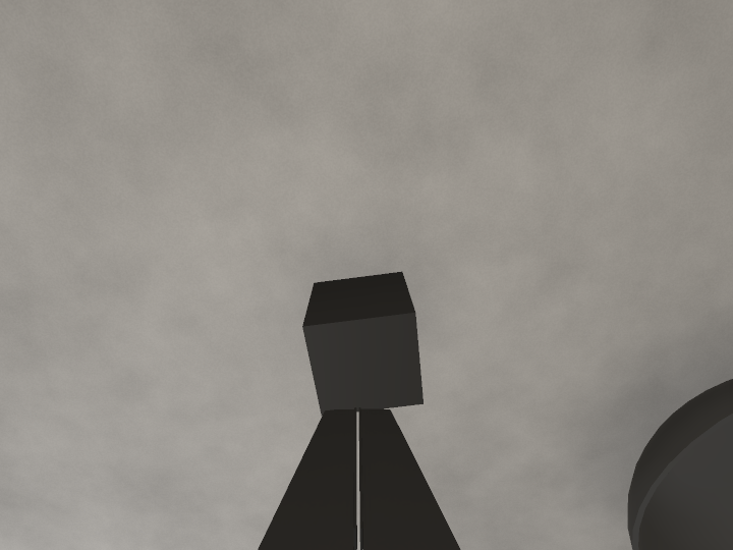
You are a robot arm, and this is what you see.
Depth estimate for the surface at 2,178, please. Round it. 16cm
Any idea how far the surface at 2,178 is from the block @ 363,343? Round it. 16cm
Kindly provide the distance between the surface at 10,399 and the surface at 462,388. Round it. 23cm
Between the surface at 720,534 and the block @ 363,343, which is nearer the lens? the block @ 363,343
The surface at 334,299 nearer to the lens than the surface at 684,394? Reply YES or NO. YES
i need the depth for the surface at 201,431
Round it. 21cm
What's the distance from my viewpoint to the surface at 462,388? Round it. 20cm
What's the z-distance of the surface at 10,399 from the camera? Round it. 19cm
